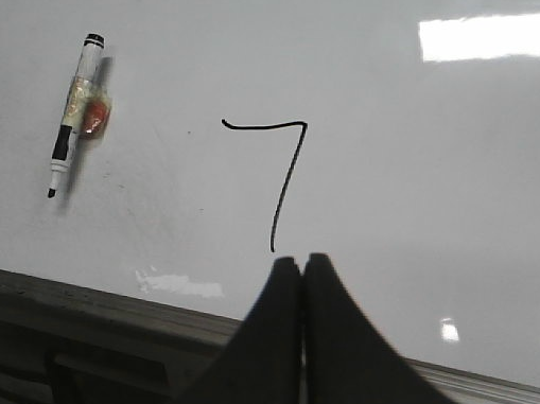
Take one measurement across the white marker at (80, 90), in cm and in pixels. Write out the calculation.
Real size ≈ 13.7 cm
Opposite edges: (49, 197), (97, 33)
Size in pixels = sqrt((97 - 49)^2 + (197 - 33)^2) = 171 px
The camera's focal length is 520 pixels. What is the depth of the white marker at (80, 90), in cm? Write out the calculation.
Depth = focal length * real size / size in pixels = 520 * 13.7 / 171 = 41.7 cm
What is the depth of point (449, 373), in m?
0.289
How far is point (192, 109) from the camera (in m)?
0.404
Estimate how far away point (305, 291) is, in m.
0.095
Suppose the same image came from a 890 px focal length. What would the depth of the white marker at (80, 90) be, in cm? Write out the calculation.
Depth = focal length * real size / size in pixels = 890 * 13.7 / 171 = 71.3 cm
